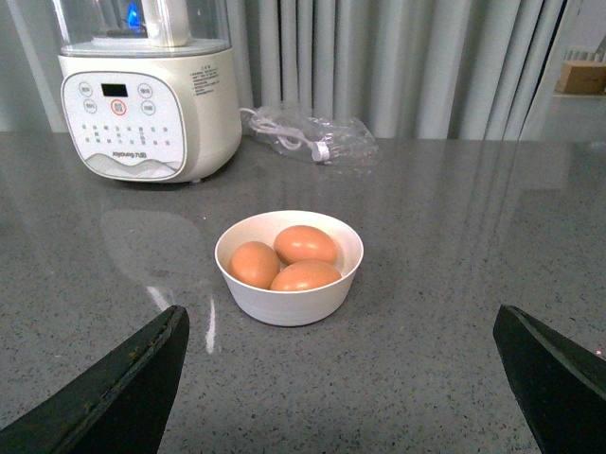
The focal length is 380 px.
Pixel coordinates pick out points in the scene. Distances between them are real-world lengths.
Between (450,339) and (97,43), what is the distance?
50.4 centimetres

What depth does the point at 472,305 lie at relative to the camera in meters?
0.311

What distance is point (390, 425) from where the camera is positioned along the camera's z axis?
0.727 feet

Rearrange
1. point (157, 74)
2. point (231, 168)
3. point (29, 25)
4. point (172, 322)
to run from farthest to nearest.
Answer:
point (29, 25), point (231, 168), point (157, 74), point (172, 322)

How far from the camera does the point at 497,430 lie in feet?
0.716

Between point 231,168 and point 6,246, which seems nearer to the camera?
point 6,246

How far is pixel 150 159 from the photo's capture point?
1.524ft

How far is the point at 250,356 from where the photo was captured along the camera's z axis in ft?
0.871

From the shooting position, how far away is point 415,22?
626 mm

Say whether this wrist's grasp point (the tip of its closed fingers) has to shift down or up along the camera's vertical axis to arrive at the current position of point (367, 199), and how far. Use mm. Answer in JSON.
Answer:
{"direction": "up", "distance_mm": 64}

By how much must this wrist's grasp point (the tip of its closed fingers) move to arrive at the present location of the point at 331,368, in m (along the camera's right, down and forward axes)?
(0.011, 0.071, 0.156)

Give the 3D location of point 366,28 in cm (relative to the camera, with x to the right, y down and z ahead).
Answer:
(10.7, -34.6, 63.7)

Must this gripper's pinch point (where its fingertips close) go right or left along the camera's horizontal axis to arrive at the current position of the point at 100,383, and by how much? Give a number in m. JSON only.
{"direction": "left", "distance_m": 0.046}

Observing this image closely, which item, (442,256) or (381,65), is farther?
(381,65)

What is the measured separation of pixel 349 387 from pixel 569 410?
7.14 inches

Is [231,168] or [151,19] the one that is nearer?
[151,19]

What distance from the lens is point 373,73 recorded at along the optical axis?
678mm

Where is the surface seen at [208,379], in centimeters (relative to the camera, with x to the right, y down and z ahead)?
(-6.3, 9.8, 24.8)

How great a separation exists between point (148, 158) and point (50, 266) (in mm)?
171

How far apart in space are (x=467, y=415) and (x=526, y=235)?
256 mm

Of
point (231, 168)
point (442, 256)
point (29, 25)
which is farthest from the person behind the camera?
point (29, 25)

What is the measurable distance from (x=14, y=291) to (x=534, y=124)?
81.6 cm

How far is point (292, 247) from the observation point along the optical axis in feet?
1.062

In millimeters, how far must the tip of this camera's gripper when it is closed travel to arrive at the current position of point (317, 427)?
152

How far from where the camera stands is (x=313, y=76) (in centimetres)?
66.8

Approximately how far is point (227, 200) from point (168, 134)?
0.344 feet

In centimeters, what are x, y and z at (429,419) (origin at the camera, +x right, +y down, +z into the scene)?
(7.5, 11.3, 22.5)
